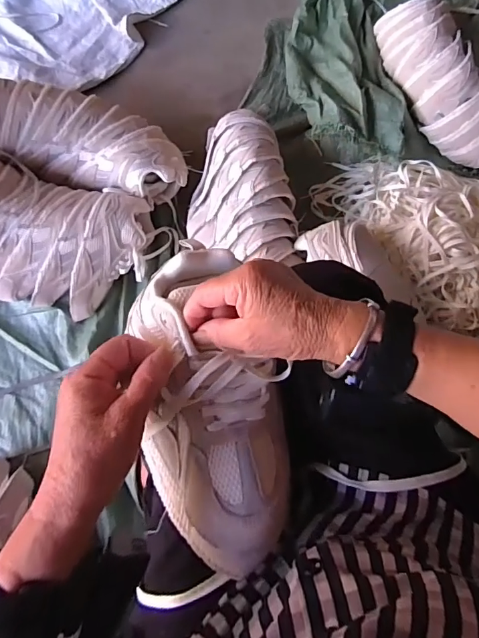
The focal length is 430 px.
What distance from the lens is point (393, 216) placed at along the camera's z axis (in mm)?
751

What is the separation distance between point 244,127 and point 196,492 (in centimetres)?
58.3

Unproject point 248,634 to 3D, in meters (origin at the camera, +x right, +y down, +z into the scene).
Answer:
(0.011, 0.192, 0.339)

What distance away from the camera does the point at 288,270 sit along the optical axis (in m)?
0.342

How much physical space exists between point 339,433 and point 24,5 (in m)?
1.241

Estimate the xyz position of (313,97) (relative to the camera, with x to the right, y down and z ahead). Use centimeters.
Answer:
(15.2, -45.5, 77.6)

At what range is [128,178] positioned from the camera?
2.428 feet

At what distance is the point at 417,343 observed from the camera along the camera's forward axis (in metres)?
0.300

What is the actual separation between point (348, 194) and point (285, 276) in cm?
60.5

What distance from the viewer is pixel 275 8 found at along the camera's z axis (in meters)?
0.926

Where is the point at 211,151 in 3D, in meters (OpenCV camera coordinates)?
(-0.049, -0.315, 0.747)

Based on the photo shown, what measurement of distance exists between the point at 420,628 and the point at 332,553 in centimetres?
8.6

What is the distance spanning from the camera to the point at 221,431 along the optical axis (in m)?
0.381

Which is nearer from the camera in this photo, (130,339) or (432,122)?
(130,339)

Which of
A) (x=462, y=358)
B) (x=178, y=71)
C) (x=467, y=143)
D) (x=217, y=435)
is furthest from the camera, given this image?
(x=178, y=71)

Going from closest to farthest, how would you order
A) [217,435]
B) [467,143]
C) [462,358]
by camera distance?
[462,358], [217,435], [467,143]

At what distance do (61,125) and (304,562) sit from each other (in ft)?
2.389

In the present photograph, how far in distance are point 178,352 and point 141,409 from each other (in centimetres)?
5.1

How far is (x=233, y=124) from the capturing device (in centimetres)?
72.4

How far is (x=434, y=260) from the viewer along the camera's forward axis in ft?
2.345

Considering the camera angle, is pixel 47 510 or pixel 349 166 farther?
pixel 349 166

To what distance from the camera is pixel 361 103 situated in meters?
0.759

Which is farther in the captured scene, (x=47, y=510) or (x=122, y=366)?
(x=122, y=366)
